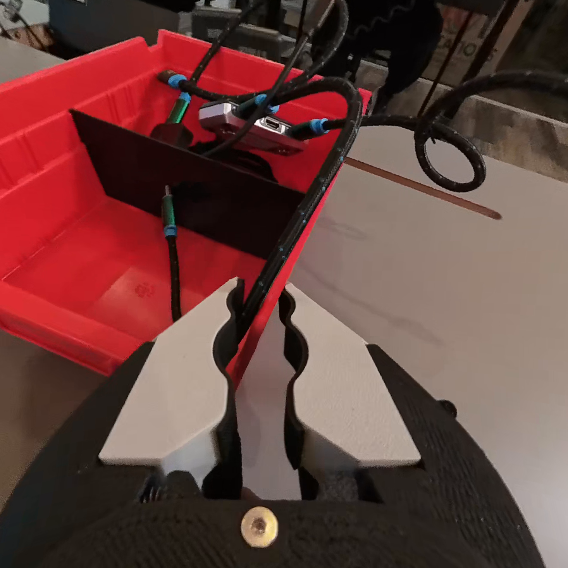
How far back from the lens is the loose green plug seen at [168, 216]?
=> About 0.232 m.
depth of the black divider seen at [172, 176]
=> Somewhere near 0.237 m.
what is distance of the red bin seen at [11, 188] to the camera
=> Somewhere near 0.201 m.
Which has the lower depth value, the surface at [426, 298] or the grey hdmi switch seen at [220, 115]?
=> That would be the grey hdmi switch seen at [220, 115].
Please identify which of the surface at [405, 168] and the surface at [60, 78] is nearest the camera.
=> It looks like the surface at [60, 78] is nearer.
